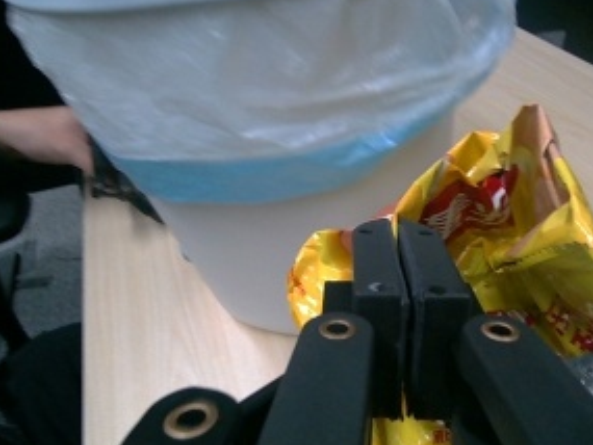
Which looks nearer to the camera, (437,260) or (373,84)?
(437,260)

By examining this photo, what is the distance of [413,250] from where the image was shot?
0.299 ft

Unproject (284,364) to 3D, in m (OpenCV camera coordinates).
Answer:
(-0.008, 0.099, 0.317)

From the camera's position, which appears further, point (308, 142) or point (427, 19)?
point (308, 142)

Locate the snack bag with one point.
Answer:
[521,233]

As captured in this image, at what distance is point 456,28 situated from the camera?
0.162 metres

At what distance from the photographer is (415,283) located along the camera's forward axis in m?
0.079

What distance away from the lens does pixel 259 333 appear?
13.36 inches

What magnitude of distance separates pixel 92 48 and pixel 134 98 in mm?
22

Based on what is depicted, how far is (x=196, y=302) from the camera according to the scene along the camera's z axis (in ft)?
1.220

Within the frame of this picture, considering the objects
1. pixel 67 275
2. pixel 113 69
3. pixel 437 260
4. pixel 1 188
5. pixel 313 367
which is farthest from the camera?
pixel 67 275

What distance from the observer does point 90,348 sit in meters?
0.363

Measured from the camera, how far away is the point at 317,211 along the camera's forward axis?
23.1cm

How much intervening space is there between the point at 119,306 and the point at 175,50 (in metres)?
0.275

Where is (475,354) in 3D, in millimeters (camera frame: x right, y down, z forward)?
(26, 19, 63)

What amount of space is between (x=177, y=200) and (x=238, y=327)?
0.157 m

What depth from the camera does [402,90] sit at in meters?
0.171

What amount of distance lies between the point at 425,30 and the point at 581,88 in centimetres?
41.6
